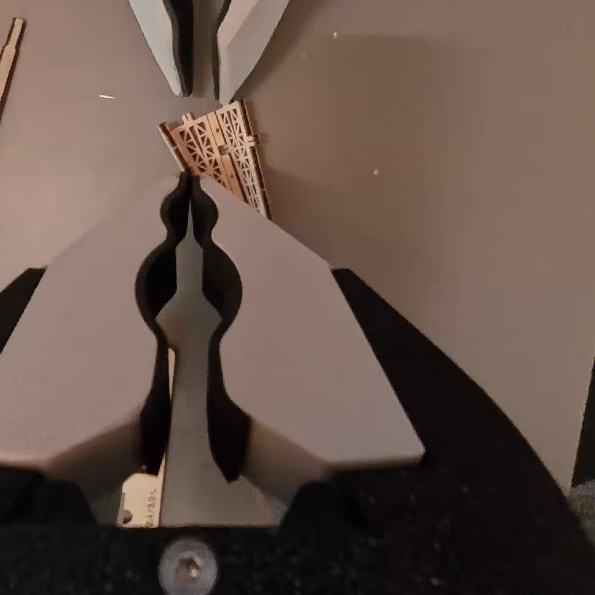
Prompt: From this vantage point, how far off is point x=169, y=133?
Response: 16.0 centimeters.

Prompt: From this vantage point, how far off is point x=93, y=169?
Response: 15.9 centimeters.

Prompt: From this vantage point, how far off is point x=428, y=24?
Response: 17.3 centimeters.

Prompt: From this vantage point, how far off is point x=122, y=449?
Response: 6.8 centimeters.

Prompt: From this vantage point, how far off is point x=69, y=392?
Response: 6.9 centimeters.

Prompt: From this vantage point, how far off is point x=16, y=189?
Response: 15.4 centimeters.

